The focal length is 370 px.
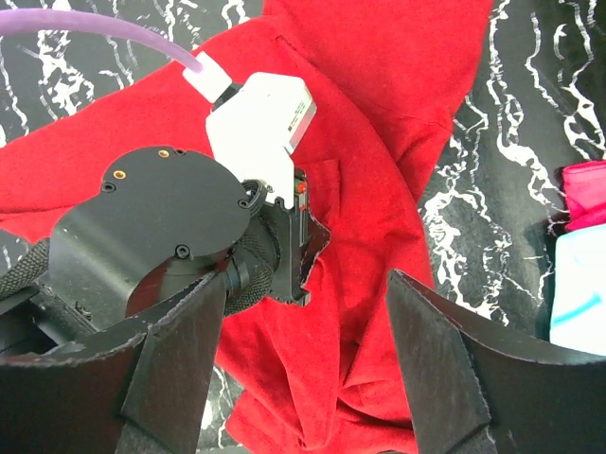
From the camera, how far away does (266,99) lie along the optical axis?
20.3cm

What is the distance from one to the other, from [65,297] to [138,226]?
57mm

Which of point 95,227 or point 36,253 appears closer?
point 95,227

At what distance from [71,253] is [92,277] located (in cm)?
1.1

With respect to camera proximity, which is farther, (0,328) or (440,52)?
(440,52)

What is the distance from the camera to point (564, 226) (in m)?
0.33

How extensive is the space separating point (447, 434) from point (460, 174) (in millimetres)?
291

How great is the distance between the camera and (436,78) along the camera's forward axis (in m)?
0.33

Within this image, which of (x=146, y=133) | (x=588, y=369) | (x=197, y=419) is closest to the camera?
(x=588, y=369)

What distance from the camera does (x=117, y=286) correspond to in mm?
121

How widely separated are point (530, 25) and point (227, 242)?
1.098ft

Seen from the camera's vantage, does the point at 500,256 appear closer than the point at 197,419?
No

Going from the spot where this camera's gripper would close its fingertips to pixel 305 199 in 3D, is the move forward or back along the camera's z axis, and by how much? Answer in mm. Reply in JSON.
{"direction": "forward", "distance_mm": 86}

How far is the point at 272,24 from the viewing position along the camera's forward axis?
34.7 cm

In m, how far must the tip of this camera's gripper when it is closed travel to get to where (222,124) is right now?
0.11

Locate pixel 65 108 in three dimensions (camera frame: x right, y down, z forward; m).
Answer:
(-0.266, -0.136, 0.405)

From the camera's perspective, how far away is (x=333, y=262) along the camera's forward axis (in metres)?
0.34

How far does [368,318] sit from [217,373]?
186mm

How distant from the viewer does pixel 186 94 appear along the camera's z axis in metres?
0.37

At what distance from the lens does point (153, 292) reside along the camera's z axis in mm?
132

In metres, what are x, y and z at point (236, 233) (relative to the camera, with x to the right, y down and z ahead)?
(-0.027, 0.001, 0.142)

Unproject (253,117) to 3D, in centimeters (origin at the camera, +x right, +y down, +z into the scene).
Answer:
(-2.9, -6.1, 20.0)

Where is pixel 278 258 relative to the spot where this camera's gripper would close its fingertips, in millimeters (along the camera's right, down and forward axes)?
(-17, -1, 95)

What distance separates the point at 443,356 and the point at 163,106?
1.206 feet

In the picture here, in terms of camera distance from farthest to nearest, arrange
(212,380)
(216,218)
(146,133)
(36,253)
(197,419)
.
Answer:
1. (212,380)
2. (146,133)
3. (36,253)
4. (216,218)
5. (197,419)

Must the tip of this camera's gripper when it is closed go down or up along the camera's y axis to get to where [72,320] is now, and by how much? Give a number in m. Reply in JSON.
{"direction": "down", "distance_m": 0.019}

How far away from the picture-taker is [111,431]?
0.07 metres
